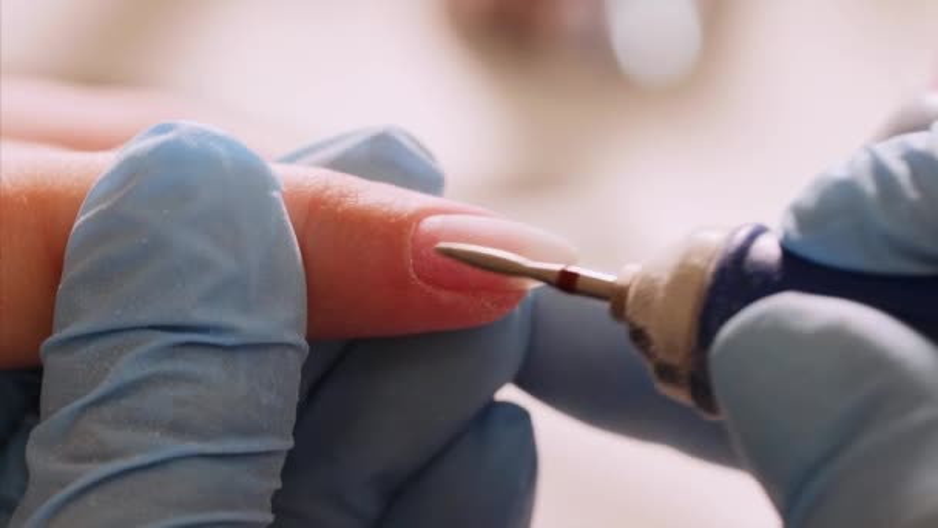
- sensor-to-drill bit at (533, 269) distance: 15 centimeters
